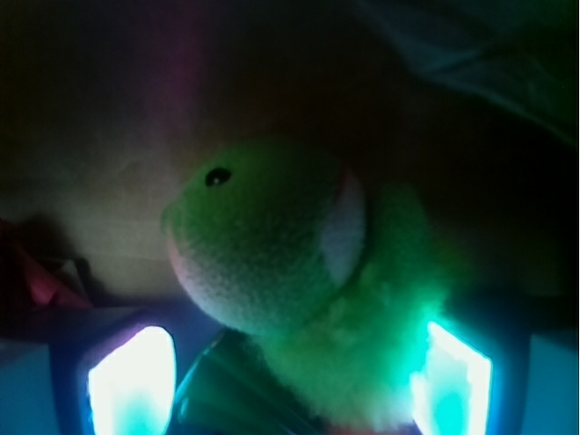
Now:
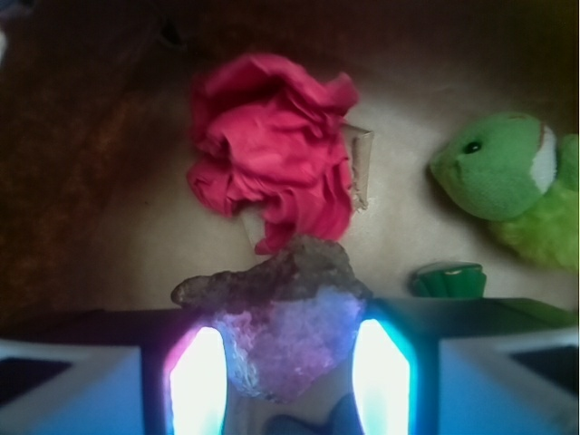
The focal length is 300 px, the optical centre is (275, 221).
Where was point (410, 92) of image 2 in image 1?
[137, 178]
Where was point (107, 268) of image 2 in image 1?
out of view
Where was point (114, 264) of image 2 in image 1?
out of view
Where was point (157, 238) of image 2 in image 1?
out of view
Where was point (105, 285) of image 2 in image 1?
out of view
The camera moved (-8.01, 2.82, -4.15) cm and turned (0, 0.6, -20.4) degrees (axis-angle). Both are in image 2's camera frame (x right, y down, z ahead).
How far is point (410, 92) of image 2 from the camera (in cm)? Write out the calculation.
Match in image 1: (137, 178)
Lens distortion: small
Corrected for the turn = (137, 178) rotated by (0, -0.6, 20.4) degrees = (157, 132)
Disparity in x = 157 - 410 = -253 px
Pixels from centre = 157 - 275 = -118 px
Depth = (focal length * move right - pixels from centre * move ahead) / disparity = (300 * (-8.01) - (-118) * (-4.15)) / (-253) = (-2403 - 489.7) / (-253) = -2892.7 / (-253) = 11.4 cm
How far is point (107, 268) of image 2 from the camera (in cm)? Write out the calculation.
Match in image 1: out of view, so can't triangulate
Depth: about 12.3 cm
